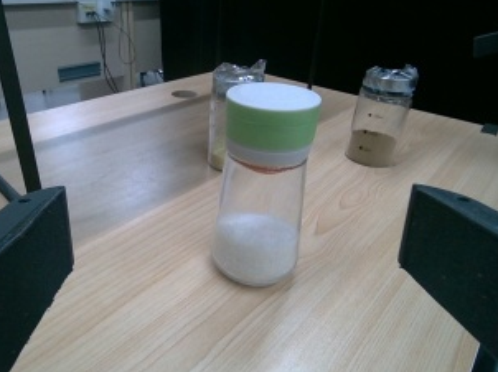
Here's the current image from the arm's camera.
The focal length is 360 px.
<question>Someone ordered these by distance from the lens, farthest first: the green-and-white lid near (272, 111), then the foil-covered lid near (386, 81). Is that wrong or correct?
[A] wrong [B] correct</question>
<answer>[A] wrong</answer>
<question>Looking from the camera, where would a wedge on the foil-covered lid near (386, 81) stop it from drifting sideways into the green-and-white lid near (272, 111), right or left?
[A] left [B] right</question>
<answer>[A] left</answer>
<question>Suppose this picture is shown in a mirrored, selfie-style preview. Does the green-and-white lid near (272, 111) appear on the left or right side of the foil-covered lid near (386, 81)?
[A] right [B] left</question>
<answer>[A] right</answer>
